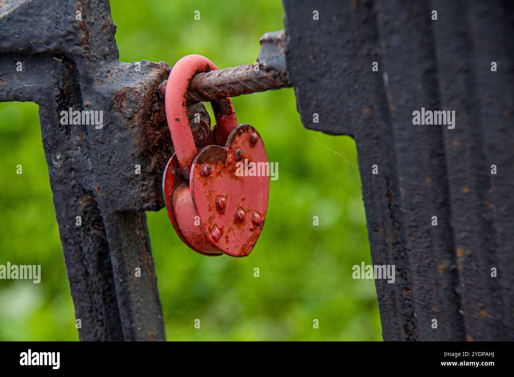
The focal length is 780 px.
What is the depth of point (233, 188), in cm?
38.1
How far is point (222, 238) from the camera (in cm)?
37.6
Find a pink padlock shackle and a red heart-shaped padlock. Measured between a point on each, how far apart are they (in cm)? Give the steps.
Pink padlock shackle: at (181, 109), depth ~ 36.2 cm
Red heart-shaped padlock: at (213, 175), depth ~ 36.8 cm
Difference across the image ~ 3.4 cm
Depth difference = 36.8 - 36.2 = 0.6 cm
Straight-line distance = sqrt(difference across the image**2 + depth difference**2) = sqrt(3.4**2 + 0.6**2) = 3.5 cm
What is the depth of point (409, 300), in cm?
35.4
